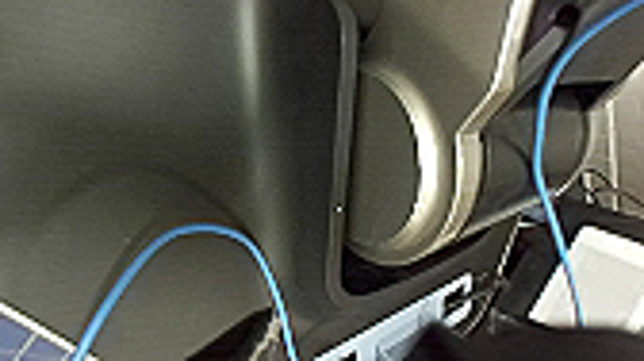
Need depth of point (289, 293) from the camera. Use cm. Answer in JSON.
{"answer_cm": 22.9}
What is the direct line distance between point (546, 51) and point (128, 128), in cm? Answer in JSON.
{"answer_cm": 17.9}
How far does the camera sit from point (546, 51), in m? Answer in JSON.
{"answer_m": 0.130}
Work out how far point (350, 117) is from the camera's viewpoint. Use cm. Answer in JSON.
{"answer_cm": 17.8}
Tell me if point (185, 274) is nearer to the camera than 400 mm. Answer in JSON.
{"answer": true}
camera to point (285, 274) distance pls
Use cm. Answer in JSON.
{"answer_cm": 22.4}
